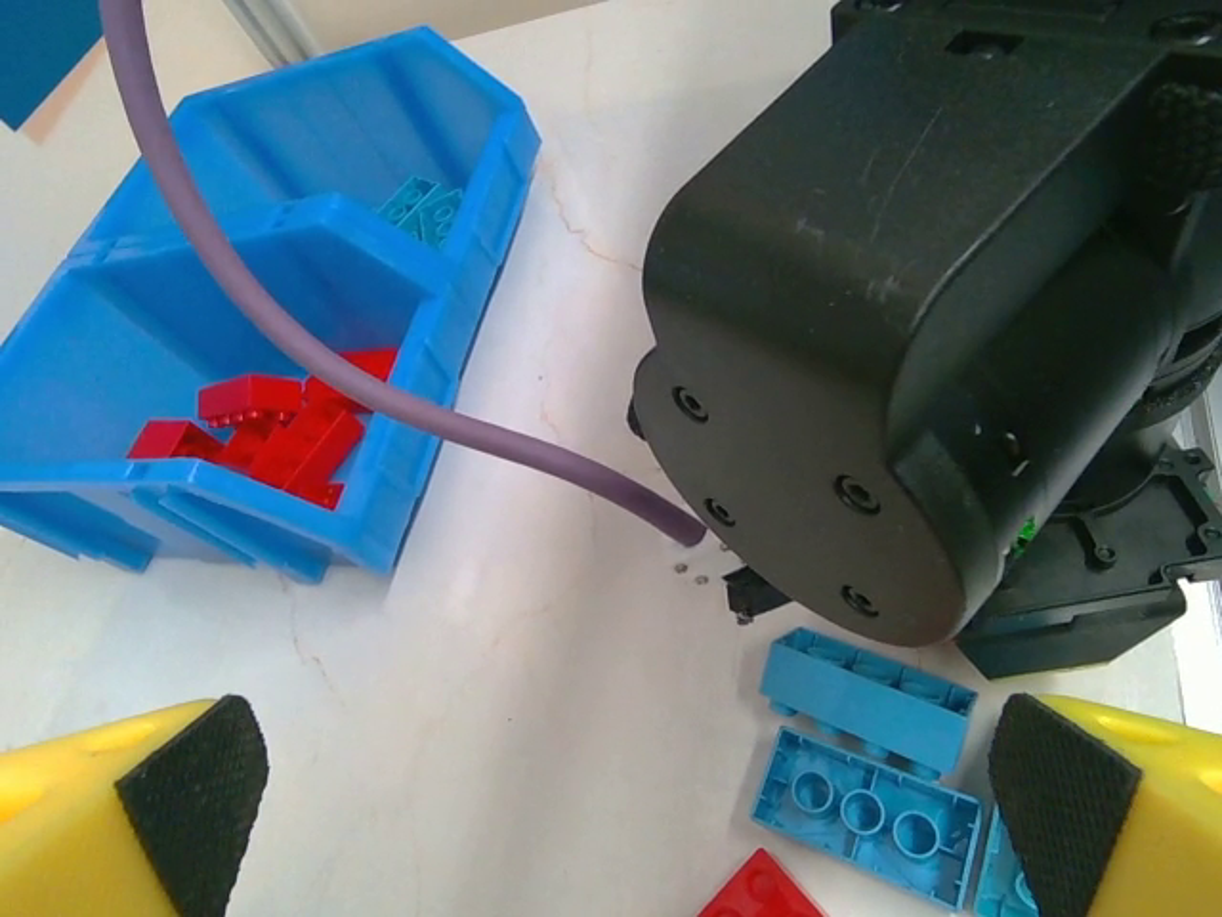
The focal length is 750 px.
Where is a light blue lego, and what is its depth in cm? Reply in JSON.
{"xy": [909, 715], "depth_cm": 23.0}
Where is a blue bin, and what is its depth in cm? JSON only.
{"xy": [302, 148], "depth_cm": 51.7}
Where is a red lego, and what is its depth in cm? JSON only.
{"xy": [163, 438], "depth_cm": 44.4}
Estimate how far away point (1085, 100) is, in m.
0.079
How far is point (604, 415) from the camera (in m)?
0.379
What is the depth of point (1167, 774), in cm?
6.9
